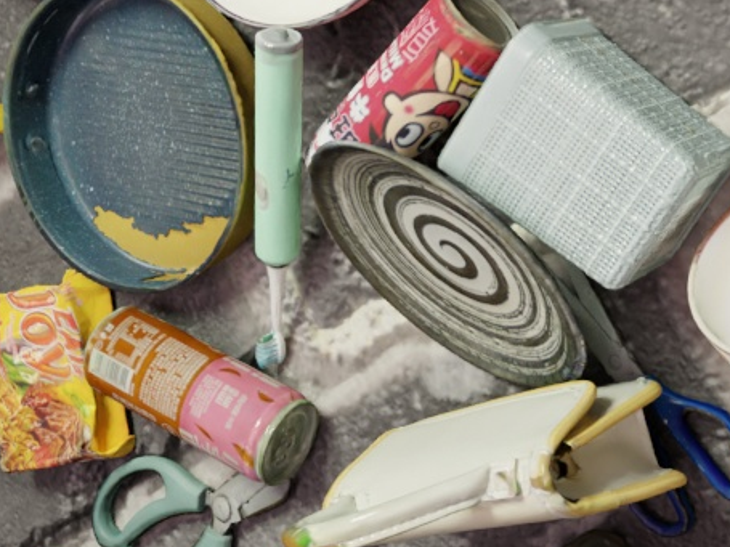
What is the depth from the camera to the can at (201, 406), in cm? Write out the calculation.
Edge pixels: (89, 337), (308, 452)
Physical span across the line of sight ≈ 15.1 cm
Apparent span = sqrt((308 - 89)^2 + (452 - 337)^2) = 247 px
Focal length ≈ 1470 px
Depth = focal length * physical span / apparent span = 1470 * 15.1 / 247 = 89.9 cm
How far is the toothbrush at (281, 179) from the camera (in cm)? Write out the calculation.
Edge pixels: (279, 27), (277, 371)
Physical span across the line of sight ≈ 19.7 cm
Apparent span = sqrt((279 - 277)^2 + (371 - 27)^2) = 344 px
Depth = focal length * physical span / apparent span = 1470 * 19.7 / 344 = 84.2 cm
